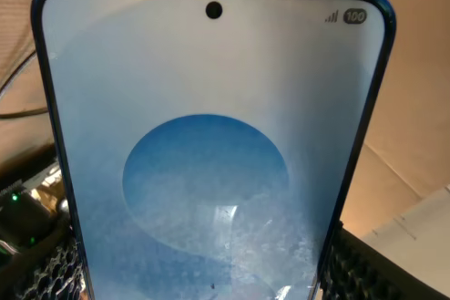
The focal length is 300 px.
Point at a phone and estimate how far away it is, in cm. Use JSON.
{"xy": [212, 77], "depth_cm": 7.2}
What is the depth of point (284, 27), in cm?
6.7
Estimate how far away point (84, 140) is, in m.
0.078
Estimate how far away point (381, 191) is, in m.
0.812
